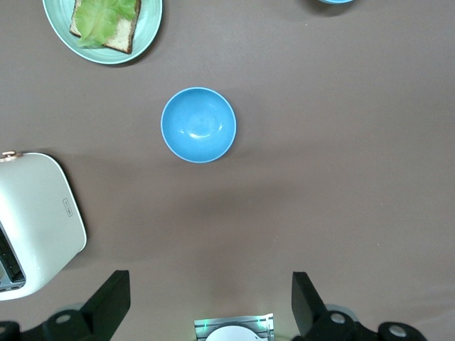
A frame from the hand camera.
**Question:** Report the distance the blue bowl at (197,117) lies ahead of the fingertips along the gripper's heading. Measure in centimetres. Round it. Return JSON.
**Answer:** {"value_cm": 37}

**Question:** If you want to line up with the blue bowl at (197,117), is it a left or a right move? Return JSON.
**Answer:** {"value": "left"}

